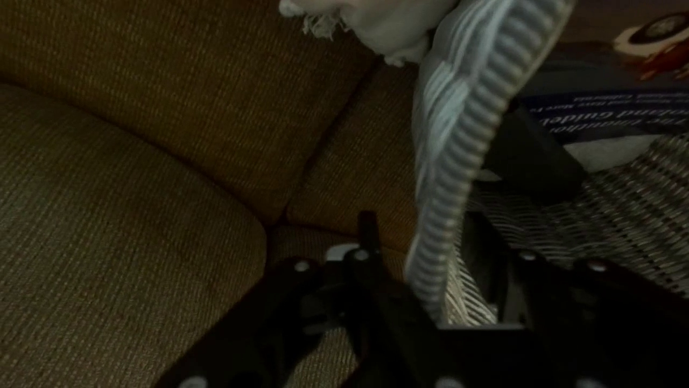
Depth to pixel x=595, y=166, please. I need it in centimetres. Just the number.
34.0

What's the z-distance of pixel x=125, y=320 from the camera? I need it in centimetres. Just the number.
22.6

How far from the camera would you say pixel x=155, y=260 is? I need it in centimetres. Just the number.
26.1

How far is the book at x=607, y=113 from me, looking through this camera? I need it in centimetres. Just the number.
26.5

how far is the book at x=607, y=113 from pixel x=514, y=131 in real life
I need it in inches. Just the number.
3.0

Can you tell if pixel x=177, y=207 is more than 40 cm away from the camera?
no

